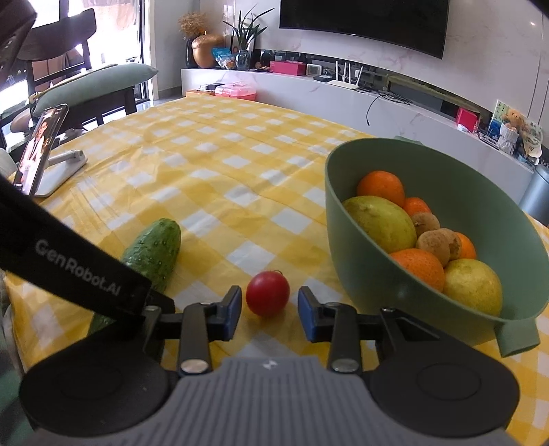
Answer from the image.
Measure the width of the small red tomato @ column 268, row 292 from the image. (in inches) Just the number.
1.1
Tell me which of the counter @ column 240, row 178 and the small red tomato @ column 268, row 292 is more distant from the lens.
counter
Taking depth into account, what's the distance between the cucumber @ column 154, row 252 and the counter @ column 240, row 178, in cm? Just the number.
15.6
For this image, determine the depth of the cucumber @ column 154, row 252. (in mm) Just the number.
163
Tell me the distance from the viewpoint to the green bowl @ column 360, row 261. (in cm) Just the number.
12.1
